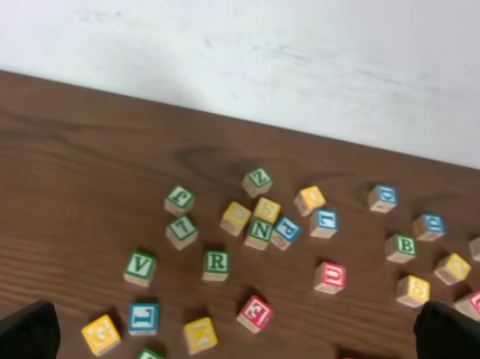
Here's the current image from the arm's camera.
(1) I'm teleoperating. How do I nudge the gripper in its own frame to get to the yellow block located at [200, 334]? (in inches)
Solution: left 1.5 inches; down 9.8 inches; forward 8.9 inches
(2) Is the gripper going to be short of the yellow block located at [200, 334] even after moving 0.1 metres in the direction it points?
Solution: yes
